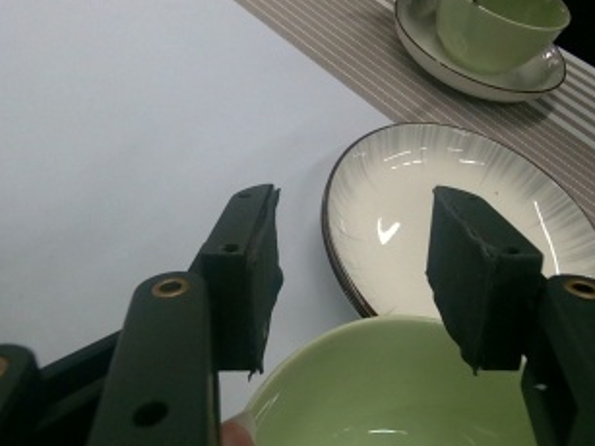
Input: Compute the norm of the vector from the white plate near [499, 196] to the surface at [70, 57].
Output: About 32.9 centimeters apart.
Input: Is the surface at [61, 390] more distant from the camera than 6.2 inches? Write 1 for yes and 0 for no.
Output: 0
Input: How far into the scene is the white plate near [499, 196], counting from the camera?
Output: It's 29.0 centimeters away.
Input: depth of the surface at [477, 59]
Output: 38.1 centimeters.
